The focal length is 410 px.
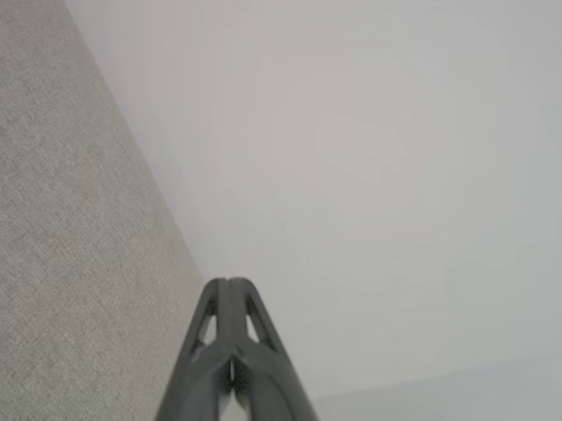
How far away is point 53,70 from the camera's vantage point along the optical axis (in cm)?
29.4

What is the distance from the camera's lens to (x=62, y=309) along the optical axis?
0.717 ft

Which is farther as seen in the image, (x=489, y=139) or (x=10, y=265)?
(x=489, y=139)

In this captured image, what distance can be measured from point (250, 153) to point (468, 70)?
0.301 metres

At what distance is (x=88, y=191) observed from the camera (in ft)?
0.922

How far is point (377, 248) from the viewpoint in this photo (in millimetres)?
701

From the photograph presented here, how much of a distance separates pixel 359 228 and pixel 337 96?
21.8 centimetres

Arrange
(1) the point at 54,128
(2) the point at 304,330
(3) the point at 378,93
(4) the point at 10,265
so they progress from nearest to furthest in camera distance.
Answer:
(4) the point at 10,265, (1) the point at 54,128, (3) the point at 378,93, (2) the point at 304,330

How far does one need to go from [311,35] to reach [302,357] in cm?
59.3

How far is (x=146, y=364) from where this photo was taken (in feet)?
0.926

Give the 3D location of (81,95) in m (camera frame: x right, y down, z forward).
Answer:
(-0.164, -0.096, 0.324)

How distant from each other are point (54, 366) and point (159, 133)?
447mm

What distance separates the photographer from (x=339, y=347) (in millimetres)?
822

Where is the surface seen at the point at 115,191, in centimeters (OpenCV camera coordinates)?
(-13.6, -1.7, 32.4)

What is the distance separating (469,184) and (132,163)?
0.484m

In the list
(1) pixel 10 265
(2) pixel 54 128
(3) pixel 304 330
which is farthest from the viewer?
(3) pixel 304 330

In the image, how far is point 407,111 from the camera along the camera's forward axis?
58.4 cm

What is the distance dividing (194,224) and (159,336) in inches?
14.71

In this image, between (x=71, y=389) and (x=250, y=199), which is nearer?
(x=71, y=389)

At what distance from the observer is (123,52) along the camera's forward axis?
541 mm

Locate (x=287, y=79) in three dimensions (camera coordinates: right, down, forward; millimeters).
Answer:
(7, -178, 564)

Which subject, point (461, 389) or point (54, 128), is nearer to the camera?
point (54, 128)

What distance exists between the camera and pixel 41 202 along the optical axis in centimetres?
23.0
